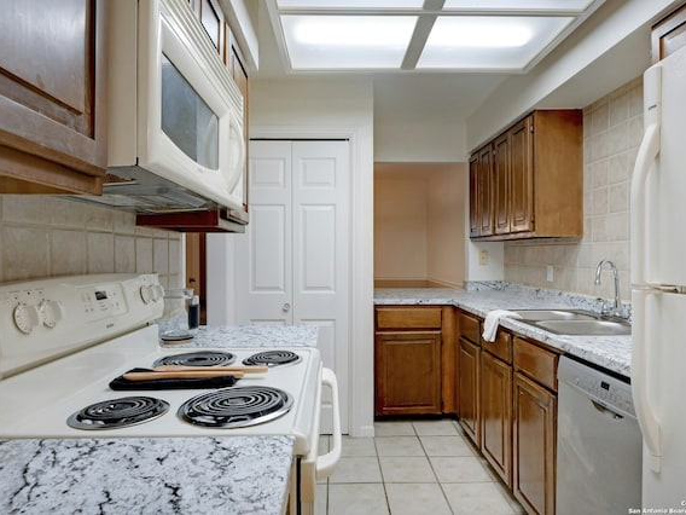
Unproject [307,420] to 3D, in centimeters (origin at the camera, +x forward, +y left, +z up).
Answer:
(86, 7, -33)

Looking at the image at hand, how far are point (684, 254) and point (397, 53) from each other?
65.0 inches

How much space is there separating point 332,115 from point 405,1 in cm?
124

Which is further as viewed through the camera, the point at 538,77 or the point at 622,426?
the point at 538,77

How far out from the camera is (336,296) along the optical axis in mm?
2893

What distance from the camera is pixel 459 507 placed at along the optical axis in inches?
79.8

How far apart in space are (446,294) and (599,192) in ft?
4.31

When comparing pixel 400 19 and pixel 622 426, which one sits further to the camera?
pixel 400 19

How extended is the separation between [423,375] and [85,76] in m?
2.80

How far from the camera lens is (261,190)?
2.89m

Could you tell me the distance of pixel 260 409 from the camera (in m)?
0.86

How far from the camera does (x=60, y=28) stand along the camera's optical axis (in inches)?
23.1

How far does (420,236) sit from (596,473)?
4680 mm

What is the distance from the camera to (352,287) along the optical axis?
2.88 metres

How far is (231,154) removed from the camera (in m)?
1.27

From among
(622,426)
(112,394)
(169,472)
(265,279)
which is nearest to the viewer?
(169,472)

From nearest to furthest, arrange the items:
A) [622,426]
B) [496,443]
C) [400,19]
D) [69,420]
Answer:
[69,420] < [622,426] < [400,19] < [496,443]

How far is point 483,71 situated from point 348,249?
1342 mm

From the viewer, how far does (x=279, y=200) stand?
2.89m

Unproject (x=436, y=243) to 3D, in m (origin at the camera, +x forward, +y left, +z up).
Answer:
(5.32, -1.19, 0.18)

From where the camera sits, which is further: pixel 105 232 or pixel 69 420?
pixel 105 232

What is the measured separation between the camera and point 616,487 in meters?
1.28

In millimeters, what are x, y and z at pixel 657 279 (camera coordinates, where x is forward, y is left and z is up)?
(1004, -758, -54)
